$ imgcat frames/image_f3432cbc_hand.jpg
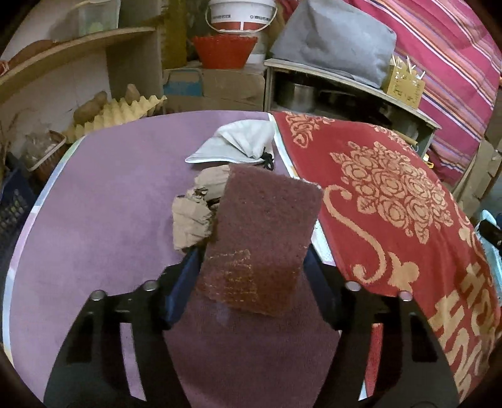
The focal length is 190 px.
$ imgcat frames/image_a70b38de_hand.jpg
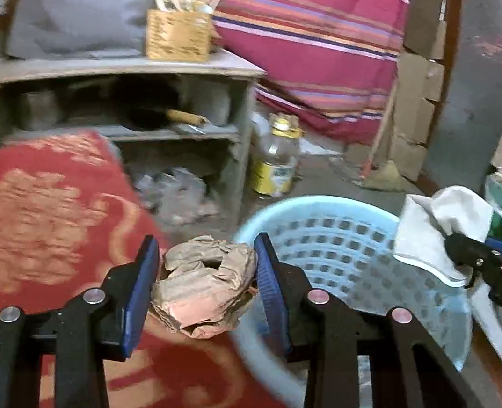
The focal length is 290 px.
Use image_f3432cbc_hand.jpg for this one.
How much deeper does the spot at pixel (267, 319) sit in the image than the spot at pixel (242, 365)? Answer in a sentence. The depth gap between the spot at pixel (242, 365) and the farther spot at pixel (267, 319) is 0.023 metres.
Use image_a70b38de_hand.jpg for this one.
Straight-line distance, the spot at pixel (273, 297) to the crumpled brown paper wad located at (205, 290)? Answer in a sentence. Taking depth into account, the spot at pixel (273, 297) and the crumpled brown paper wad located at (205, 290) are 0.027 metres apart.
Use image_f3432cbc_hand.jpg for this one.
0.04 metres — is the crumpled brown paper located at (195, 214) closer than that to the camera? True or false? False
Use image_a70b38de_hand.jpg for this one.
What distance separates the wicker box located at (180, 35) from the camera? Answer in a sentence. The wicker box located at (180, 35) appears at a camera distance of 0.592 metres.
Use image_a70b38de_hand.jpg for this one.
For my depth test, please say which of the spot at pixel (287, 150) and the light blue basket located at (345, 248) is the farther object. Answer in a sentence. Seen from the camera, of the spot at pixel (287, 150) and the light blue basket located at (345, 248) the further one is the spot at pixel (287, 150).
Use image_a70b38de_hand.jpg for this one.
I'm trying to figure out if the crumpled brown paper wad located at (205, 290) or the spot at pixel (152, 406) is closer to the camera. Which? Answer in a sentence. Checking the crumpled brown paper wad located at (205, 290) against the spot at pixel (152, 406), the one with less depth is the crumpled brown paper wad located at (205, 290).
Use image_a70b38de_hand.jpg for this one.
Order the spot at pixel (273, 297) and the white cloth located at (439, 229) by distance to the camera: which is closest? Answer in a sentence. Of the two, the spot at pixel (273, 297) and the white cloth located at (439, 229), the one nearest the camera is the spot at pixel (273, 297).
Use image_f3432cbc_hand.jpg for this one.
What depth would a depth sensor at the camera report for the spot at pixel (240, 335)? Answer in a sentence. Measured from the camera, the spot at pixel (240, 335) is 0.099 metres away.
